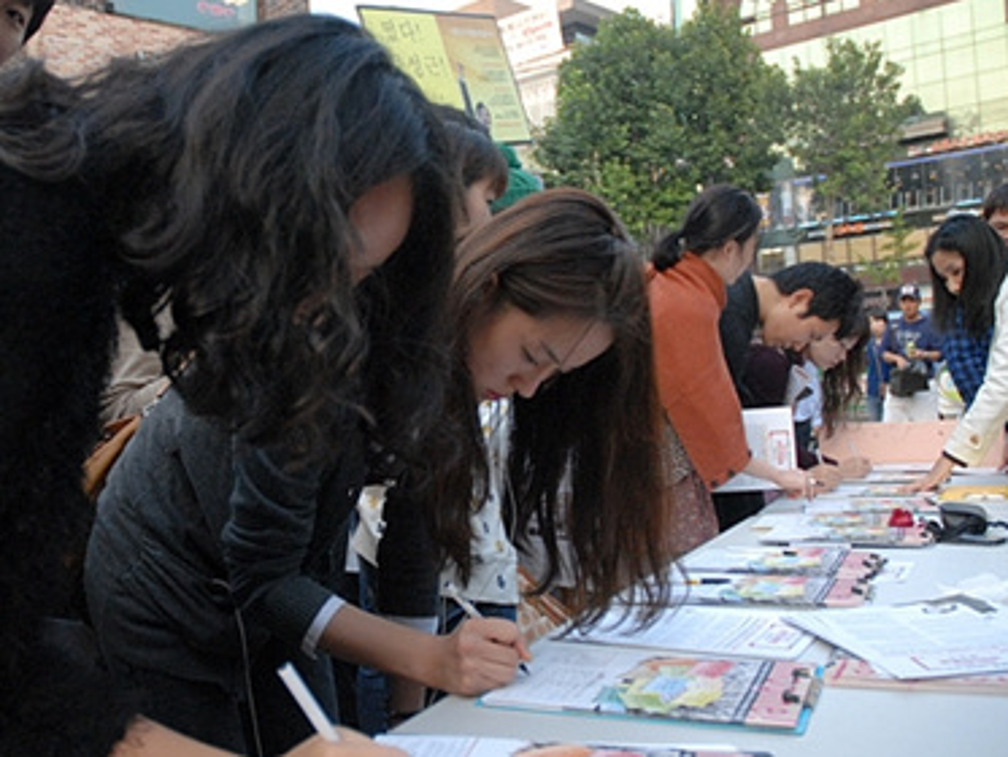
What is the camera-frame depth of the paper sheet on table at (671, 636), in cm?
136.9
